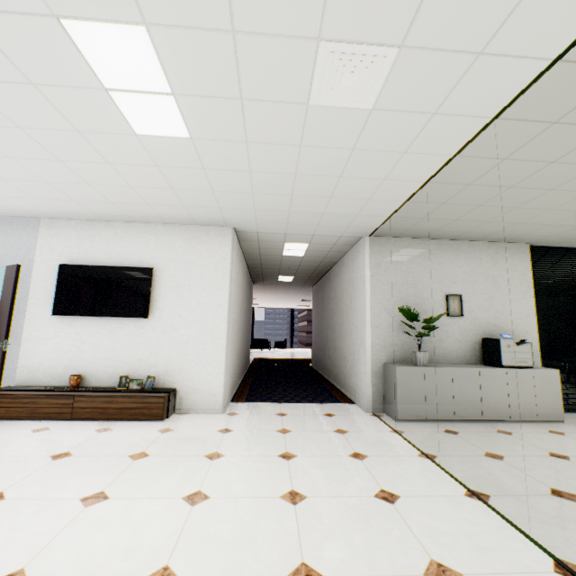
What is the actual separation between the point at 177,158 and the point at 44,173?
170 centimetres

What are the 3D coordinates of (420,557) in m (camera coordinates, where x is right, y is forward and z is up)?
(0.77, 1.68, -1.57)

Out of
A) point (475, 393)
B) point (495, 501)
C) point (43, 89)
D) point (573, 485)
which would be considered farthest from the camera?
point (475, 393)

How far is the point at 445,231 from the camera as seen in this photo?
484 centimetres

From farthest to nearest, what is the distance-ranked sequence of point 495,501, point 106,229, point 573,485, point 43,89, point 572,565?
point 106,229
point 573,485
point 495,501
point 43,89
point 572,565

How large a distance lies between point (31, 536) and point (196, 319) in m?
3.04

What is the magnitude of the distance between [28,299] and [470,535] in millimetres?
6042

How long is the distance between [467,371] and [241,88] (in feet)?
15.5

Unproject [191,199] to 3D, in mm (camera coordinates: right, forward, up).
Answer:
(-1302, 3877, 1193)

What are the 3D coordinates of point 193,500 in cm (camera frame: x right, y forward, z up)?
(-71, 217, -161)

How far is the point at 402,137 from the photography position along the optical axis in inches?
100

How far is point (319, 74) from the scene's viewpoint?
1.94 meters

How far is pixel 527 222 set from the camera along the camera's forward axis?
14.3ft

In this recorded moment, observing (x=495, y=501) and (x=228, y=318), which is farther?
(x=228, y=318)

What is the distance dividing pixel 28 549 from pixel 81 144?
10.3 ft

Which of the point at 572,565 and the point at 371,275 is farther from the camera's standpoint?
the point at 371,275

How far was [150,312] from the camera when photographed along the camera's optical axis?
4.59m

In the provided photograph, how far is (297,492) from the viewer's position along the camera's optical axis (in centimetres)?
232

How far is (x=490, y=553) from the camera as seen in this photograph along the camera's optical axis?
1723mm

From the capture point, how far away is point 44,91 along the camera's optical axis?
2.14 metres

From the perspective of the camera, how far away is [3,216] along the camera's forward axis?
15.3 feet

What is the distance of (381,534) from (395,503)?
41cm

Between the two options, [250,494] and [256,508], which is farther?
[250,494]
